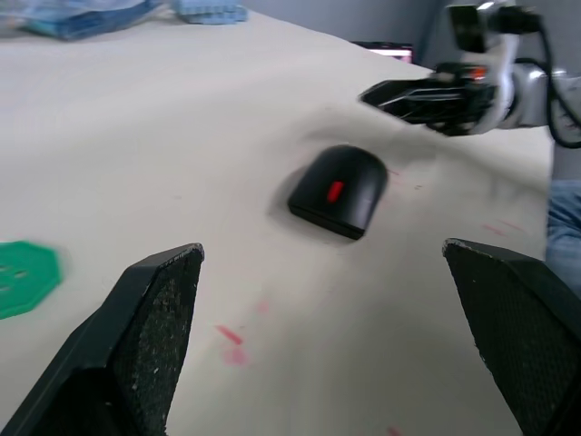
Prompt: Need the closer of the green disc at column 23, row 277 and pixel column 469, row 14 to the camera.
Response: The green disc at column 23, row 277.

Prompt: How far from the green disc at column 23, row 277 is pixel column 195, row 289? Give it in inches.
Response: Roughly 4.8 inches.

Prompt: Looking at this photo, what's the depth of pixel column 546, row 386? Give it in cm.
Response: Roughly 6.3 centimeters.

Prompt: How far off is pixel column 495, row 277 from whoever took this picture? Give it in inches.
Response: Roughly 3.1 inches.

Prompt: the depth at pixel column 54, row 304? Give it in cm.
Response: Roughly 16.7 centimeters.

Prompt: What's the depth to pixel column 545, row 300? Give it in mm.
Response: Roughly 64 millimeters.

